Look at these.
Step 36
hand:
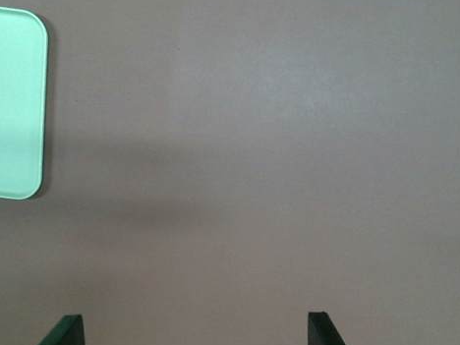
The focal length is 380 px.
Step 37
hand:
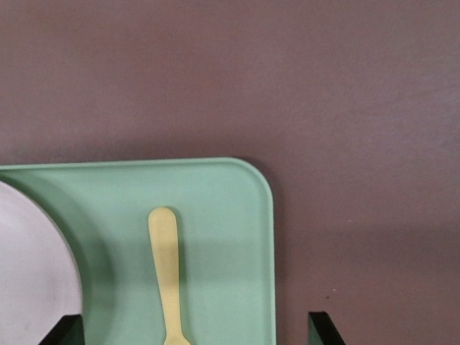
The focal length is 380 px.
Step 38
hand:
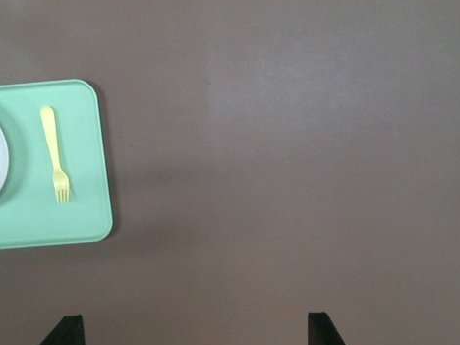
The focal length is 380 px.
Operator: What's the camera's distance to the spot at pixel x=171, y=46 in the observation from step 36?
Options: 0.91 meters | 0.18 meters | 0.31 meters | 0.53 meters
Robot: 0.53 meters
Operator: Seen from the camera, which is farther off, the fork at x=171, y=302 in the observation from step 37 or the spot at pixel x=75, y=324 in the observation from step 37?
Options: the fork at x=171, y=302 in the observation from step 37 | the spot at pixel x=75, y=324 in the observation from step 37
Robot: the fork at x=171, y=302 in the observation from step 37
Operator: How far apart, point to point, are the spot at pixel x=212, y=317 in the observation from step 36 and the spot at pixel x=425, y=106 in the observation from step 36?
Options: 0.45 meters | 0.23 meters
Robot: 0.45 meters
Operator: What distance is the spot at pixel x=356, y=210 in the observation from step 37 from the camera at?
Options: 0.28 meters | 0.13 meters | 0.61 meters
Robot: 0.28 meters
